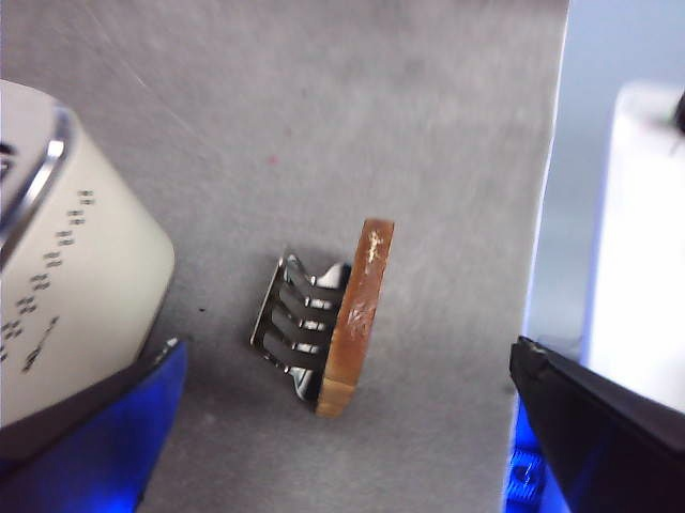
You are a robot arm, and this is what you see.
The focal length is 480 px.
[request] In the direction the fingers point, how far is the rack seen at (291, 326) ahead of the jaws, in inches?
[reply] Still 9.3 inches.
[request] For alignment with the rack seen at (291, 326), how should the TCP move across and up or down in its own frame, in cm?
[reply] To center the rack seen at (291, 326) on the tool axis, the gripper moves 4.8 centimetres to the left and 12.0 centimetres down.
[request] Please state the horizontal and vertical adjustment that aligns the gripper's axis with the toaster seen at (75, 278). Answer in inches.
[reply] The gripper should go 6.3 inches to the left and 1.5 inches down.
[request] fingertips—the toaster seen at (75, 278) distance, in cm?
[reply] Distance is 22.0 centimetres.
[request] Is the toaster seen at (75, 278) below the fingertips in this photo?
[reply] No.
